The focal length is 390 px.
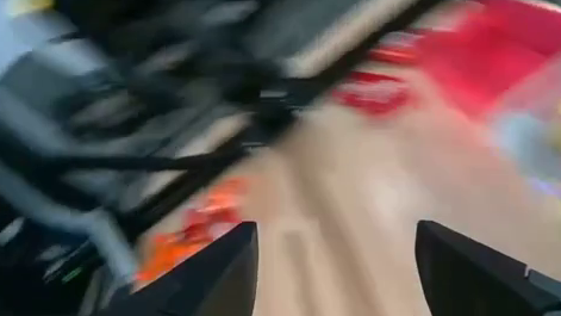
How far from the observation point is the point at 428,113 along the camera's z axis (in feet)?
1.614

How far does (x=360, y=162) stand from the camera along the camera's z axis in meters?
0.519

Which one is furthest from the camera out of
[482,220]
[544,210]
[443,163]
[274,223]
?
[274,223]

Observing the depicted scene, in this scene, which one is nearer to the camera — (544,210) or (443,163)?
(544,210)

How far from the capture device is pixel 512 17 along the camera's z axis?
44.0 centimetres

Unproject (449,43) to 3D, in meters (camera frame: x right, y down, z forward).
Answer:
(0.220, -0.148, 0.489)

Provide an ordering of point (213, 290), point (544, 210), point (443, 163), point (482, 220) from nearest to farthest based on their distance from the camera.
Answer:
point (213, 290), point (544, 210), point (482, 220), point (443, 163)

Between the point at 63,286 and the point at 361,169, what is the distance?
0.715 metres

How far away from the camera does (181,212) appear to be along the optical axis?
2.419ft

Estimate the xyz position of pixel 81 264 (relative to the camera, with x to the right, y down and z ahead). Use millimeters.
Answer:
(-425, 228, 844)

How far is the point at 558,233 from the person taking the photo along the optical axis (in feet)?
1.031

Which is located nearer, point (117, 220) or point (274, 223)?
point (274, 223)

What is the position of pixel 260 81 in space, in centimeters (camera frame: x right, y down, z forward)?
(-3.3, -12.9, 66.5)

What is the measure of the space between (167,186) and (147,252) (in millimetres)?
143

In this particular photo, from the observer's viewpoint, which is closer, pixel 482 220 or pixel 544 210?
pixel 544 210

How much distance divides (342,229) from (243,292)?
0.395 m

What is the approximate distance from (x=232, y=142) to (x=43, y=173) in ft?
1.048

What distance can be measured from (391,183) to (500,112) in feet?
0.533

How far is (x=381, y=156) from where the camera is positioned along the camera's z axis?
500mm

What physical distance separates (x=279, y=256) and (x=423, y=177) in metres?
0.213

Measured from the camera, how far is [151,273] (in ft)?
2.188

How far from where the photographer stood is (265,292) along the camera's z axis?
0.489 metres

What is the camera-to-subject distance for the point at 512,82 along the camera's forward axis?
0.432m
